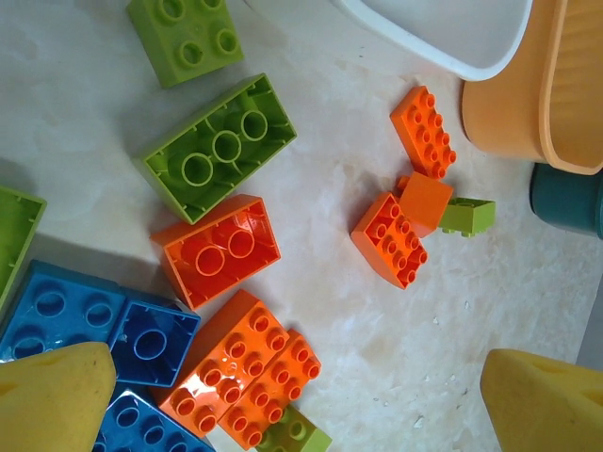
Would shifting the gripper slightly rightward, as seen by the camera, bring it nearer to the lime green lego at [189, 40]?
no
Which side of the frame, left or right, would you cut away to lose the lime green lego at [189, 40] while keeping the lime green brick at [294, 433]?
left
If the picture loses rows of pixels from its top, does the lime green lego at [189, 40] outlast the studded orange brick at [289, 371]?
no
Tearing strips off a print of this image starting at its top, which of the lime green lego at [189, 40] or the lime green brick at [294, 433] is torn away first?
the lime green lego
